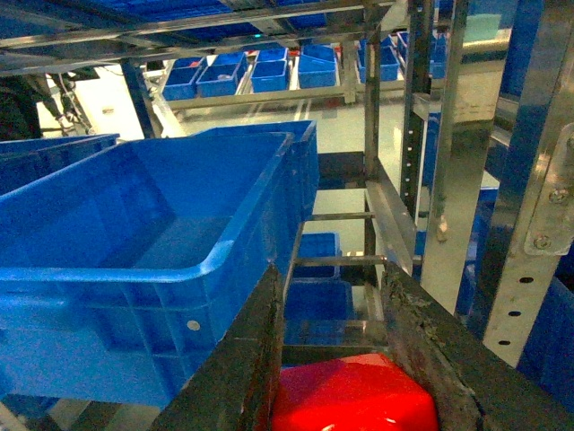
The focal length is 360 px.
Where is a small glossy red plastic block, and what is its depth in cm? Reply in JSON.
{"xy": [361, 392], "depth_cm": 7.2}
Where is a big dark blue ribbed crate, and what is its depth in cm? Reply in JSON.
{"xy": [136, 250], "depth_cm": 63.1}
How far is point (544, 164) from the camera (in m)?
0.300
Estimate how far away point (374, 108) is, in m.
0.997
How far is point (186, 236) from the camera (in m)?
0.664
